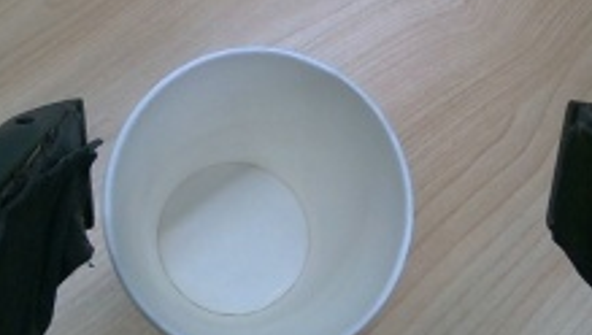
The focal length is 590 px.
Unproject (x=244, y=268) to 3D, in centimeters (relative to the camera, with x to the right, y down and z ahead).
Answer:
(-1.8, 3.5, 20.7)

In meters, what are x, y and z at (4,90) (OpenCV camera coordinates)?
(-0.108, -0.028, 0.209)

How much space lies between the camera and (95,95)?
21.4cm

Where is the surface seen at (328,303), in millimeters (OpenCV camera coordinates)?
(8, 35, 156)

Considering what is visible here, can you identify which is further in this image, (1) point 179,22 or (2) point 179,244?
(1) point 179,22

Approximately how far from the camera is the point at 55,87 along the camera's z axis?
0.698 ft

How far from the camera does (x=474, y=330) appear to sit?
0.218 metres

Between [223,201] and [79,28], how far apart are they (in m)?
0.088

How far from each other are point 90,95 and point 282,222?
0.085 m

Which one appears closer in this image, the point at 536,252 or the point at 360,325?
the point at 360,325

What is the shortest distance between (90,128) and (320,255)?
9.5 cm

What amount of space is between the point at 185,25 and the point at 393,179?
0.122 meters

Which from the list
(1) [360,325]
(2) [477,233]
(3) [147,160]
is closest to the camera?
(1) [360,325]

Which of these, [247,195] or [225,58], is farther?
[247,195]

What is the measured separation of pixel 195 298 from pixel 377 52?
0.119m

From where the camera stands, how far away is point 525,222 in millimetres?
231

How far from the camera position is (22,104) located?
8.23 inches

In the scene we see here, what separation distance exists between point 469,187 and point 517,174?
0.071ft

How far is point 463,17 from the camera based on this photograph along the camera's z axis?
25.0 cm

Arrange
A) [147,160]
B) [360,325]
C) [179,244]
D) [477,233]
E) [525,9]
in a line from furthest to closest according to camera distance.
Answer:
[525,9] > [477,233] > [179,244] > [147,160] > [360,325]

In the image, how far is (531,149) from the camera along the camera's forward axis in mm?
239

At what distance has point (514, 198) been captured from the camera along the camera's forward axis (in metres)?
0.233

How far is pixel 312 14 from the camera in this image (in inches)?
9.37
